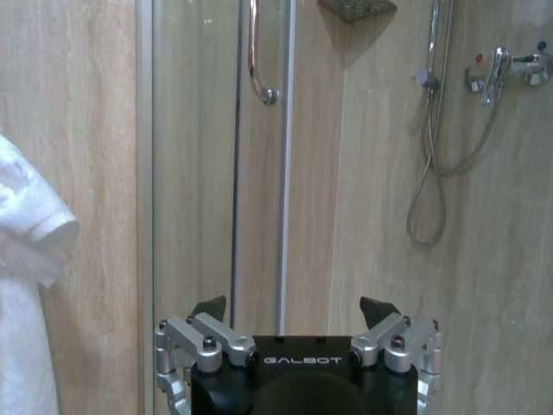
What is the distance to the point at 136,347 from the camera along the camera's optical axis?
751mm

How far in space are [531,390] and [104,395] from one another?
1139mm

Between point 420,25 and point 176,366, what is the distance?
1108mm

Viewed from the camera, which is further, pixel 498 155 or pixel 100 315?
pixel 498 155

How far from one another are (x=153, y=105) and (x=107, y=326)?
425 mm

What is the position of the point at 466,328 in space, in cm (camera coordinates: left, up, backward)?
(-58.4, -27.3, -87.0)

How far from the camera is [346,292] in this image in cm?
117.4

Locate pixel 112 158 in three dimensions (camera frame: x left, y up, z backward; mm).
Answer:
(392, 93, -665)

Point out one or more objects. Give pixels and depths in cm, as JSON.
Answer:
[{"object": "towel", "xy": [30, 260], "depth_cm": 47.0}]

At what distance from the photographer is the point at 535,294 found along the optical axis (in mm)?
755

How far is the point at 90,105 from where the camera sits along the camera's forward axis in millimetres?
623

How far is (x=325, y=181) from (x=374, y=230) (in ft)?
0.781

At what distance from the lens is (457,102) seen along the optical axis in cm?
87.9

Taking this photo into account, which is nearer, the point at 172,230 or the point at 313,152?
the point at 172,230

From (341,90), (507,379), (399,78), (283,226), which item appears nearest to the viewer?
(283,226)

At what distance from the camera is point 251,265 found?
920 mm

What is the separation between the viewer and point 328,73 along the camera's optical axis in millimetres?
1098

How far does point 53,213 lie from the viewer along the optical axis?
1.499 ft
